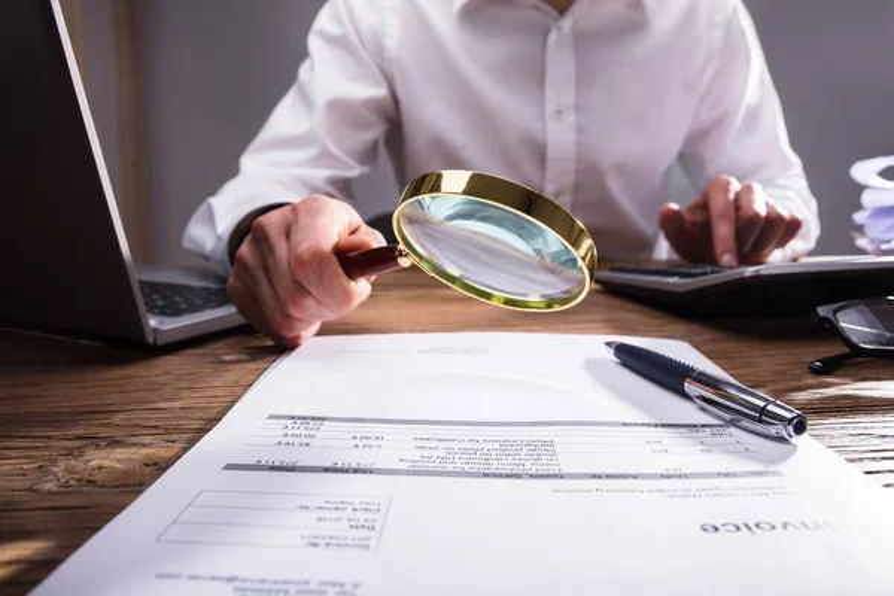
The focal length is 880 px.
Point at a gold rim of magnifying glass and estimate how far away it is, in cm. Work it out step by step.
Pixel: (513, 204)
Opposite edges: (404, 192), (595, 268)
Apparent size = √((595 - 404)² + (268 - 192)²) = 206 px
Actual size ≈ 9.4 cm
Depth = focal length × actual size / apparent size = 880 × 9.4 / 206 = 40.2 cm
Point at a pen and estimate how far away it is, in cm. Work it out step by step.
Pixel: (714, 392)
Opposite edges: (605, 344), (803, 432)
Apparent size = √((803 - 605)² + (432 - 344)²) = 217 px
Actual size ≈ 10.3 cm
Depth = focal length × actual size / apparent size = 880 × 10.3 / 217 = 41.8 cm
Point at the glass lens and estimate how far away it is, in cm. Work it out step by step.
Pixel: (490, 251)
Opposite edges: (398, 215), (584, 288)
Apparent size = √((584 - 398)² + (288 - 215)²) = 200 px
Actual size ≈ 10.4 cm
Depth = focal length × actual size / apparent size = 880 × 10.4 / 200 = 45.8 cm
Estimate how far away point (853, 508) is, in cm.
34.1
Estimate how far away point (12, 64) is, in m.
0.449
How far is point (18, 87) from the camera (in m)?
0.454
